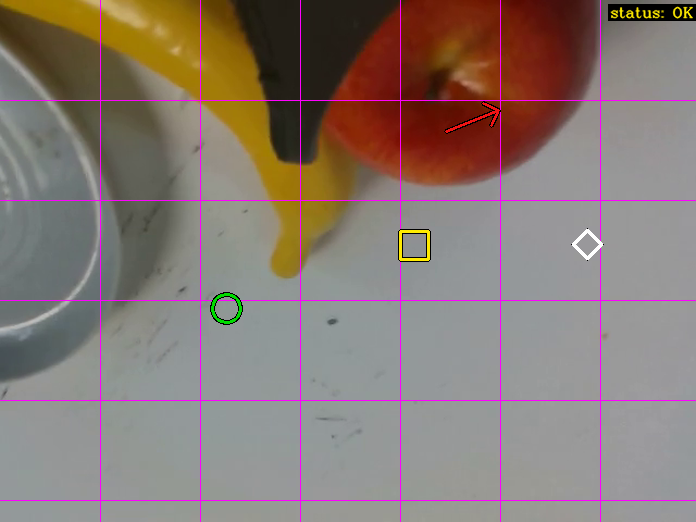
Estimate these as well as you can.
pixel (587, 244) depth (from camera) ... 25.8 cm
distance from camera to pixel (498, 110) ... 15.6 cm
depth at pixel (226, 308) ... 28.0 cm
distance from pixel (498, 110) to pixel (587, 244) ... 12.2 cm
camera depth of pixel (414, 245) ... 26.0 cm
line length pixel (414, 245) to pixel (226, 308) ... 8.5 cm
